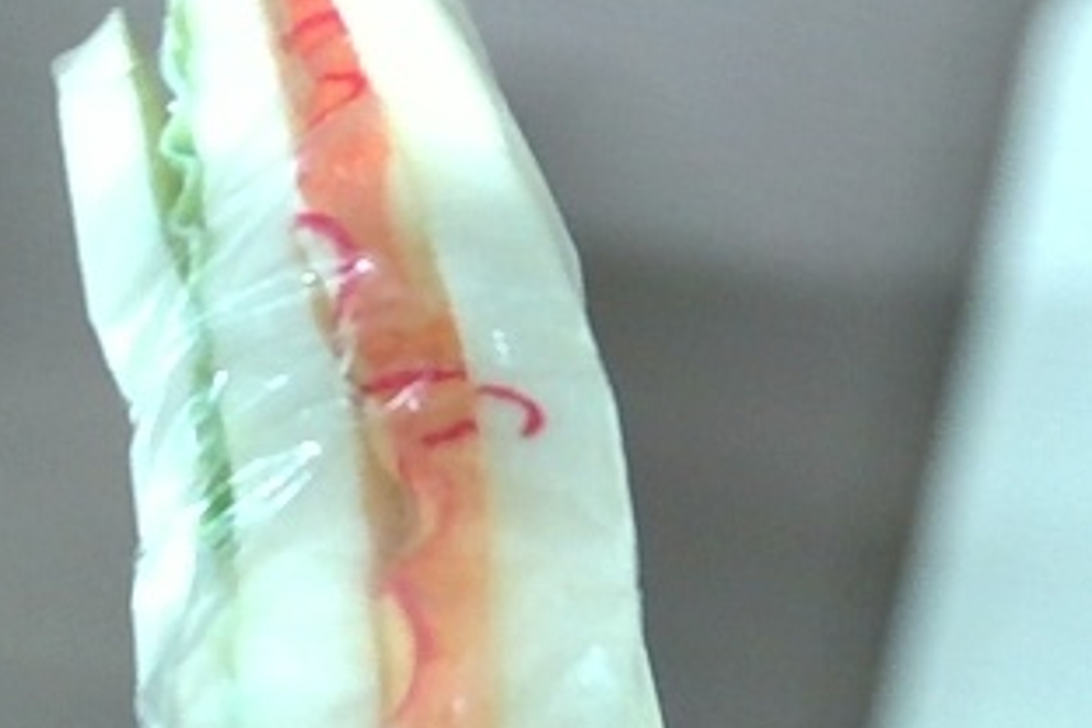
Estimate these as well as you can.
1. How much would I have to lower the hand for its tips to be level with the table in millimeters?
The tips are 145 millimeters up.
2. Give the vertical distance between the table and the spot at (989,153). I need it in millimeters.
It's 0 millimeters up.
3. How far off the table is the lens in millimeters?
The camera is at 296 millimeters.
